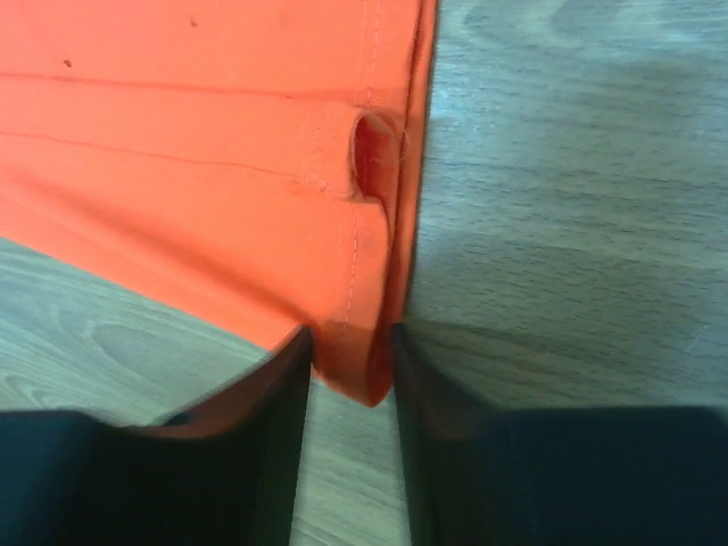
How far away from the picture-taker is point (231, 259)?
0.174 m

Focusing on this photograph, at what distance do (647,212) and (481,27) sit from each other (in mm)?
65

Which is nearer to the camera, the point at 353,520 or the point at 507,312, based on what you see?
the point at 507,312

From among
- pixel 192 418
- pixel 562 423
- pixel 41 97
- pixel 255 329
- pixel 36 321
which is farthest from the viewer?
pixel 36 321

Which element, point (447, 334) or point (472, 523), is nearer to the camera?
point (472, 523)

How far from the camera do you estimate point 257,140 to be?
153mm

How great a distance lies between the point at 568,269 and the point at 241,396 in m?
0.092

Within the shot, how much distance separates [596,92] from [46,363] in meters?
0.335

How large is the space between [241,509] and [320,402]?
11.8 cm

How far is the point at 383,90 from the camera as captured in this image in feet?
0.436

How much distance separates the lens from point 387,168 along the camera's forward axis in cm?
13.4

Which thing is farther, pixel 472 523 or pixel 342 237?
pixel 342 237

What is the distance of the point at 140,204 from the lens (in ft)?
0.626

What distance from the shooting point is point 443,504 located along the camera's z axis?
0.187 ft

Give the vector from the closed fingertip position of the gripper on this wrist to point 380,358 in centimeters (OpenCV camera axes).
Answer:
(1.0, 0.9, 0.4)

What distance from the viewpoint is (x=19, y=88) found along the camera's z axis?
214 millimetres

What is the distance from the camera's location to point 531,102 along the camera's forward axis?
11.9 cm

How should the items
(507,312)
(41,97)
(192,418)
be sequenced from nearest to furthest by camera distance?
(192,418)
(507,312)
(41,97)

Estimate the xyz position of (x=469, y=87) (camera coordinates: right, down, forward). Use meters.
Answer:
(0.029, -0.053, 0.125)

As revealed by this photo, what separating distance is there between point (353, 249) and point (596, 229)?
7.1 centimetres

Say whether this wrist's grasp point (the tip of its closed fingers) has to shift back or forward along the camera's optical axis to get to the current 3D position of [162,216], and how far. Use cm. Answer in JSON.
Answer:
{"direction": "forward", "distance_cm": 3.8}

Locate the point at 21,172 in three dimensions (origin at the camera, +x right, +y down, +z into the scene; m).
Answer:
(-0.175, -0.053, 0.226)

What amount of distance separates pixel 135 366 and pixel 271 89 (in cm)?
16.9

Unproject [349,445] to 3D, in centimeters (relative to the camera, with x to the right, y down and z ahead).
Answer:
(-0.7, 6.8, 18.0)

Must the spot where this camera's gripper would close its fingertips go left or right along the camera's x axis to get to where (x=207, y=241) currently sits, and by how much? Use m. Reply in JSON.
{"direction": "left", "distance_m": 0.058}

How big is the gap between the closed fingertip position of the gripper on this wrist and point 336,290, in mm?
15

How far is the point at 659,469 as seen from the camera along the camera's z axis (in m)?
0.031
